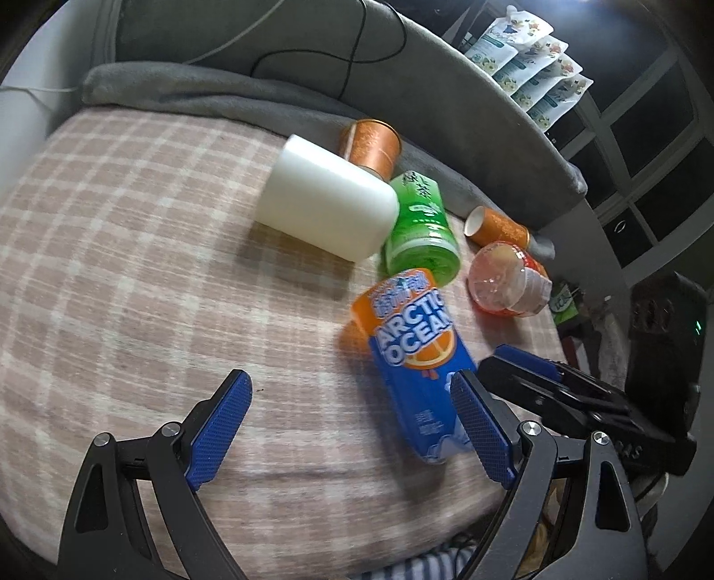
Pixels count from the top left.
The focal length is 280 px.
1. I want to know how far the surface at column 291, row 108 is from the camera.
About 25.6 cm
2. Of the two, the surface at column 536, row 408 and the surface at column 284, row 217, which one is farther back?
The surface at column 284, row 217
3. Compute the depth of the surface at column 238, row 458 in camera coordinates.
About 12.7 cm
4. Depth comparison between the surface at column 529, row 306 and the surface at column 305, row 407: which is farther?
The surface at column 529, row 306
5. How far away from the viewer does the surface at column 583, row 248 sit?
About 51.7 cm
